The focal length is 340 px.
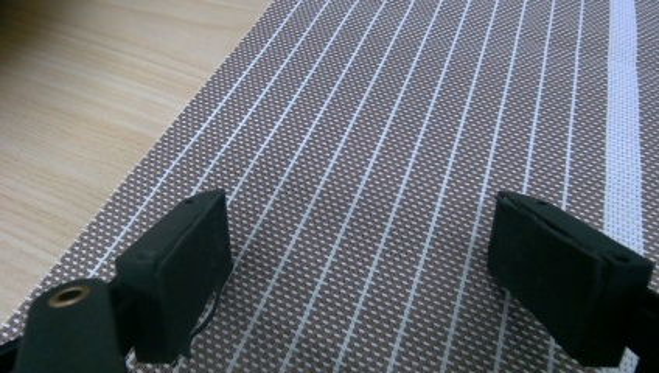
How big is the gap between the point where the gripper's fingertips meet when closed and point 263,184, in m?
0.032

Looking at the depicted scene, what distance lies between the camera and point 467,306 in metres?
0.094

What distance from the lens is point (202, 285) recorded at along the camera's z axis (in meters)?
0.073

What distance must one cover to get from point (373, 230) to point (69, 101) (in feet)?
0.428

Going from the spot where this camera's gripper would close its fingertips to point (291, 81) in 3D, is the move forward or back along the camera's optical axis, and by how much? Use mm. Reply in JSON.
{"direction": "forward", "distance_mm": 26}

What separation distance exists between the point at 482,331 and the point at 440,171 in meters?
0.051

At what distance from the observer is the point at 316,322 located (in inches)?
3.63

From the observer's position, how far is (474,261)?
0.100 meters

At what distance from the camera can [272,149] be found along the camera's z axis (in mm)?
121

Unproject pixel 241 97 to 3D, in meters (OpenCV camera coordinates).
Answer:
(-0.035, -0.035, 0.134)

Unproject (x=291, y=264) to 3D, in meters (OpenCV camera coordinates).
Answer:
(-0.011, 0.023, 0.100)

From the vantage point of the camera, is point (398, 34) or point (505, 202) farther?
point (398, 34)

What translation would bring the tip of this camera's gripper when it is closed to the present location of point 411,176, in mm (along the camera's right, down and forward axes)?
(19, -10, 3)

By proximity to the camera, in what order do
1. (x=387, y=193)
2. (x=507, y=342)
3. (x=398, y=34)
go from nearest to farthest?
1. (x=507, y=342)
2. (x=387, y=193)
3. (x=398, y=34)

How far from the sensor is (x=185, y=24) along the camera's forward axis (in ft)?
0.520

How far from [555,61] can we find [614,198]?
66 millimetres

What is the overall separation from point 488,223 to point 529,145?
0.037m

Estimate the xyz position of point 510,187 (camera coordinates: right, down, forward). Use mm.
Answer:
(61, 0, 113)

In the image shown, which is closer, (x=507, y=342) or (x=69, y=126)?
(x=507, y=342)

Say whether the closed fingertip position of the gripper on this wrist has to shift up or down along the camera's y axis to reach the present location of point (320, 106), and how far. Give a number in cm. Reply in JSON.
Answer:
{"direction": "up", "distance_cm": 3.7}

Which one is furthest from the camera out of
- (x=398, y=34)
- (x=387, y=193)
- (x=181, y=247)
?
(x=398, y=34)

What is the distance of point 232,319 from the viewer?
9.3 centimetres

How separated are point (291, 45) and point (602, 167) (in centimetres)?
12.9

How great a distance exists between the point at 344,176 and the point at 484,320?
6.0cm

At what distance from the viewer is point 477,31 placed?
15.3cm

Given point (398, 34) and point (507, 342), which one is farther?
point (398, 34)

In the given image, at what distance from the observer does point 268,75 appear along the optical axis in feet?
0.459
